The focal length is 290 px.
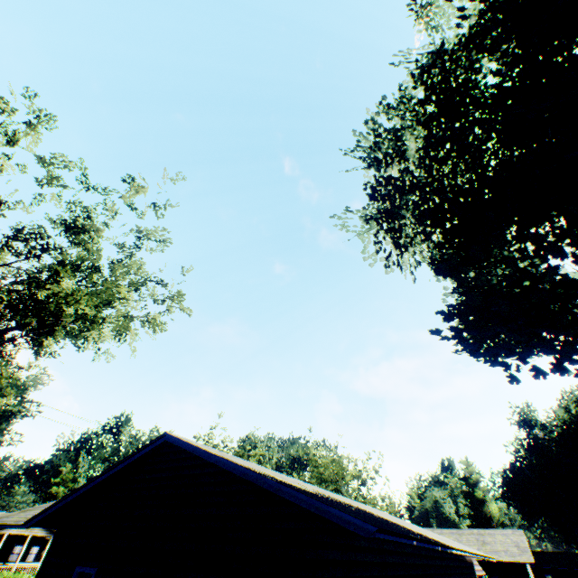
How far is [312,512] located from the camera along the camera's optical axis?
6.04m

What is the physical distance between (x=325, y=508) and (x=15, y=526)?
12455 millimetres

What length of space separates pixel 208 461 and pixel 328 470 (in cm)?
7886

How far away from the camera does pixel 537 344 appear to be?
280 inches

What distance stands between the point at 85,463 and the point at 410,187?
82.4m

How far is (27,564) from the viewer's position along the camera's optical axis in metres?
33.1

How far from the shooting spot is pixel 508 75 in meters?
9.64

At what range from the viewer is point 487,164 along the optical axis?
13.7 m

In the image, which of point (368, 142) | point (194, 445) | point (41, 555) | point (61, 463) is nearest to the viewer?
point (194, 445)

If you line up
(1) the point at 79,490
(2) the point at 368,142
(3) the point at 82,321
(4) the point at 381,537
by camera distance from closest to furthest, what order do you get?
(4) the point at 381,537 → (1) the point at 79,490 → (3) the point at 82,321 → (2) the point at 368,142

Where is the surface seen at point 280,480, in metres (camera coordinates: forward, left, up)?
(7.45, 0.22, -4.93)

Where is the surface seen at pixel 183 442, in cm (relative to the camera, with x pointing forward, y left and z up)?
(833, 303, -444)

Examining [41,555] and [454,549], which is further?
[41,555]

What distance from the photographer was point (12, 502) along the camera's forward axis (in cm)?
7862

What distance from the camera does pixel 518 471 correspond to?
201 feet

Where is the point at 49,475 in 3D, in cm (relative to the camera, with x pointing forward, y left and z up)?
(6506, 5398, -4199)

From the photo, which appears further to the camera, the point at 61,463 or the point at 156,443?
the point at 61,463

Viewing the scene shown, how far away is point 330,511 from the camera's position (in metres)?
5.43

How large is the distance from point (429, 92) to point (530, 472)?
6981cm

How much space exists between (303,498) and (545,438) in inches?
3045

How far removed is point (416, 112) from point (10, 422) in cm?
7680

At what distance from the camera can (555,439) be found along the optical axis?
6200 cm

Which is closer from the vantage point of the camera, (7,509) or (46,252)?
(46,252)
